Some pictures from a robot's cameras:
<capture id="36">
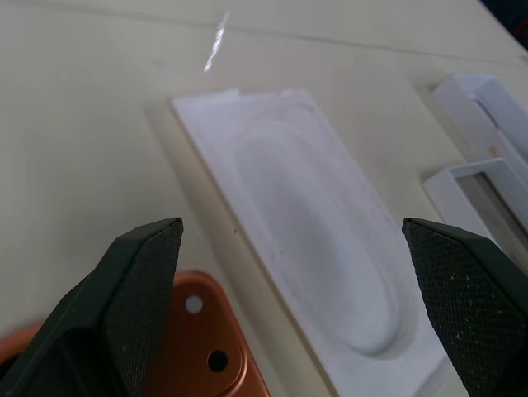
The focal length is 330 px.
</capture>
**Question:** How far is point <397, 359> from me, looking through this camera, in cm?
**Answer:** I'd estimate 15.7 cm.

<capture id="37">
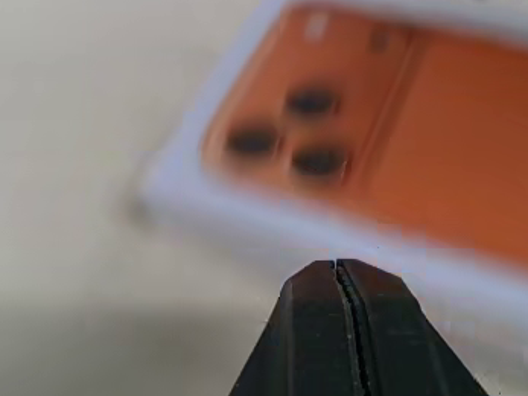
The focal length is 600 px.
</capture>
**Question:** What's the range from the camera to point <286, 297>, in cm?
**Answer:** 7.9 cm.

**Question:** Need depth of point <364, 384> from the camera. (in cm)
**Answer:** 6.3 cm or so.

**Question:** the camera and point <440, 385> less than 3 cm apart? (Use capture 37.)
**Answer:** no

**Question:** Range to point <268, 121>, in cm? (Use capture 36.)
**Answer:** The depth is 20.5 cm.

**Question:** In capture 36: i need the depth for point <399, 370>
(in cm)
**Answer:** The camera is 15.4 cm from point <399, 370>.

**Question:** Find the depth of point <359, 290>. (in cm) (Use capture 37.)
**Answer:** It's about 7.8 cm away.

